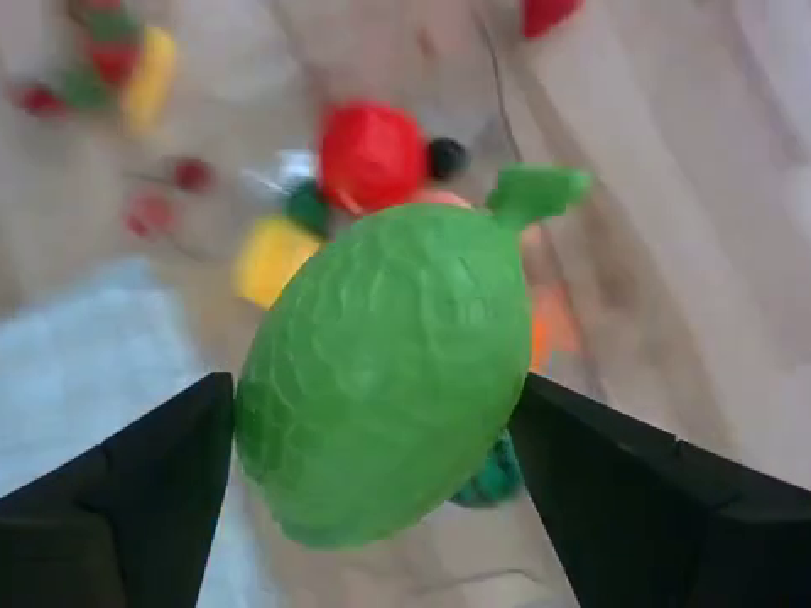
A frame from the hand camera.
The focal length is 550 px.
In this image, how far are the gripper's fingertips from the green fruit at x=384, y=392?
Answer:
25 millimeters
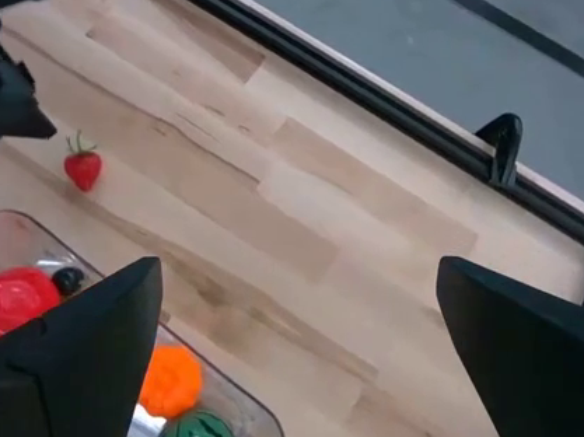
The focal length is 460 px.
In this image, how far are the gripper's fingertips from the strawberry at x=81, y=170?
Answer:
337 millimeters
